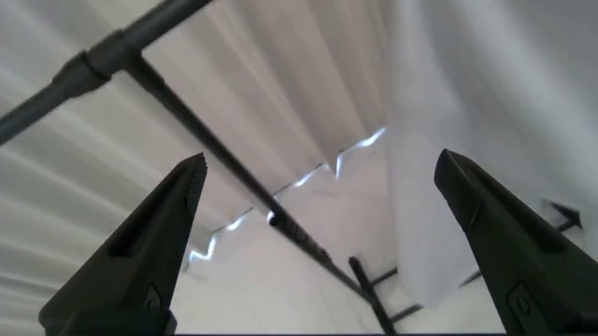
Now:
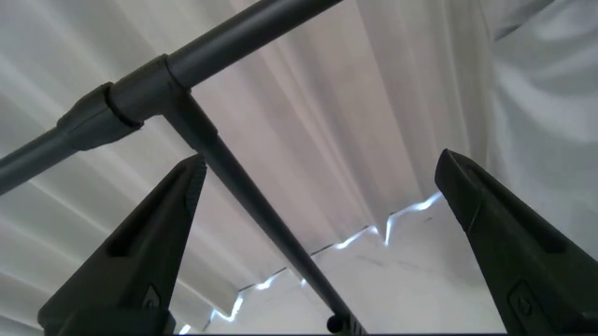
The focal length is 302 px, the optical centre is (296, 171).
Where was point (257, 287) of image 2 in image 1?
[228, 228]
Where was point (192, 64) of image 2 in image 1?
[140, 35]
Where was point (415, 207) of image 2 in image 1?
[361, 144]
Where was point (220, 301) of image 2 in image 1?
[197, 243]
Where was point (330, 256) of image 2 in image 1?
[290, 193]
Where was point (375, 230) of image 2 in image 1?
[327, 166]
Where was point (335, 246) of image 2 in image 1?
[294, 185]
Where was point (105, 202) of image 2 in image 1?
[72, 162]
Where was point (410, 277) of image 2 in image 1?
[357, 202]
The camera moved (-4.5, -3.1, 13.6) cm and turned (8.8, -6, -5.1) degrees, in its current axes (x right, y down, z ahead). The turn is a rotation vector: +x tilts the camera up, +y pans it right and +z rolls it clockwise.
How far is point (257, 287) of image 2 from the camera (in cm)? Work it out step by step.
Same point in image 1: (228, 228)
Lens distortion: small
Corrected for the turn = (228, 228) rotated by (-8.8, 6, 5.1) degrees = (252, 271)
Parallax in y = 271 - 287 = -16 px
Pixels from centre = 271 - 171 = 100 px
Depth = (focal length * move down - pixels from centre * move ahead) / parallax = (302 * (-3.1) - 100 * 13.6) / (-16) = (-936.2 - 1360) / (-16) = -2296.2 / (-16) = 143.5 cm
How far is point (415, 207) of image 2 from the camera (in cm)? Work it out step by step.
Same point in image 1: (361, 144)
Lens distortion: small
Corrected for the turn = (361, 144) rotated by (-8.8, 6, 5.1) degrees = (395, 198)
Parallax in x = 395 - 415 = -20 px
Pixels from centre = 395 - 296 = 99 px
Depth = (focal length * move right - pixels from centre * move ahead) / parallax = (302 * (-4.5) - 99 * 13.6) / (-20) = (-1359 - 1346.4) / (-20) = -2705.4 / (-20) = 135.3 cm
